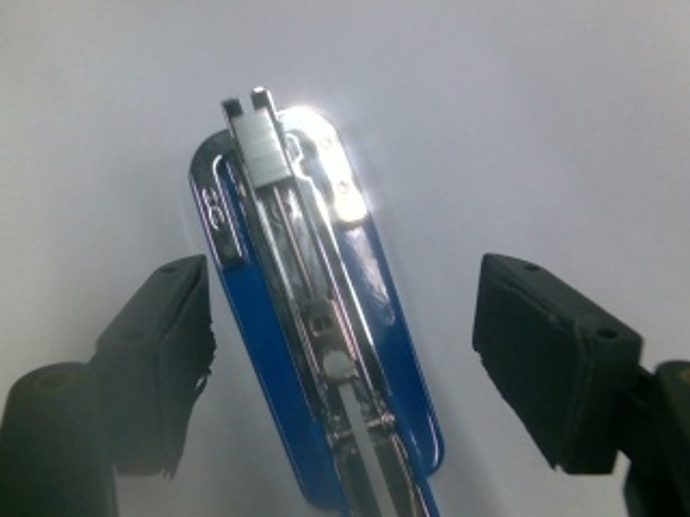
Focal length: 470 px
The range from the camera to pixel (240, 143) is 5.6 inches.
Along the camera's viewing axis, the stapler at (309, 313) is 5.4 inches out.
Looking through the camera, pixel (195, 328) is about 3.3 inches away.
The camera sees pixel (665, 268) at a depth of 6.7 inches.
The scene depth at pixel (402, 356) is 6.0 inches.
Measured in 3D, the distance from the stapler at (309, 313) to pixel (240, 143) is 2.2 inches.
The real-world distance between pixel (402, 356) and pixel (384, 190) is approximately 2.4 inches.
